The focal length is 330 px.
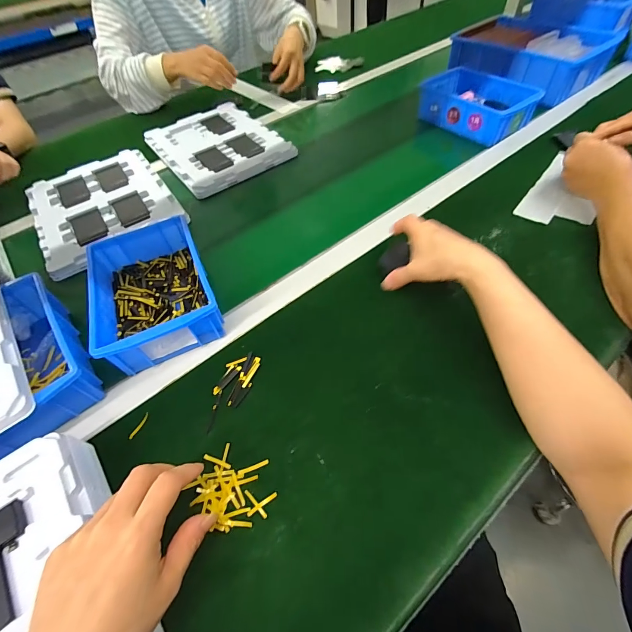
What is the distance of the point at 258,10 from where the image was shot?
96.2 centimetres

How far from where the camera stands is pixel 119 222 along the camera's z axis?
56.0cm

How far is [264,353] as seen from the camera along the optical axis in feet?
1.280

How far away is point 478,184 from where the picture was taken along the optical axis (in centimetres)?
54.7

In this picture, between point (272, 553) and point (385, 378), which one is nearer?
point (272, 553)

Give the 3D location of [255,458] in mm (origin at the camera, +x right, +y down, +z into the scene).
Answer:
(-59, 138, 318)

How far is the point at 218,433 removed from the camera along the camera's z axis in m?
0.337

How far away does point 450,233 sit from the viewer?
36.8 centimetres

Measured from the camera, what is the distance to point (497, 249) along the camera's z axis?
18.25 inches

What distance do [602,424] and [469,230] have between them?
1.046 feet

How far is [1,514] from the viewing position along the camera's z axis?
0.264 metres

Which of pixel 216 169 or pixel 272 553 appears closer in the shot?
pixel 272 553

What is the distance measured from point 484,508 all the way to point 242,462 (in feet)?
0.716

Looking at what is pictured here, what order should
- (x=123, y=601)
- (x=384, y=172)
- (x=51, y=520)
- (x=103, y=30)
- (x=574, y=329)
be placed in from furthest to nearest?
1. (x=103, y=30)
2. (x=384, y=172)
3. (x=574, y=329)
4. (x=51, y=520)
5. (x=123, y=601)

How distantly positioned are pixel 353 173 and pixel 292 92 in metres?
0.313

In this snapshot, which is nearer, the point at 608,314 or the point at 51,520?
the point at 51,520

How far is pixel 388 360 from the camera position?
360 millimetres

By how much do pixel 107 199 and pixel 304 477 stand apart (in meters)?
0.582

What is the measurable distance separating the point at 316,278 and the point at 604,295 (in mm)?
355

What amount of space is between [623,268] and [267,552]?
1.556 feet

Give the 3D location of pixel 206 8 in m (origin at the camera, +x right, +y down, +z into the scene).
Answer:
(-0.298, -0.840, 0.896)

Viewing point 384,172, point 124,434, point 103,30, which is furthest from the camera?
point 103,30

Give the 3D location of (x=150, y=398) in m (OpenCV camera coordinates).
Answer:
(-0.187, 0.093, 0.371)
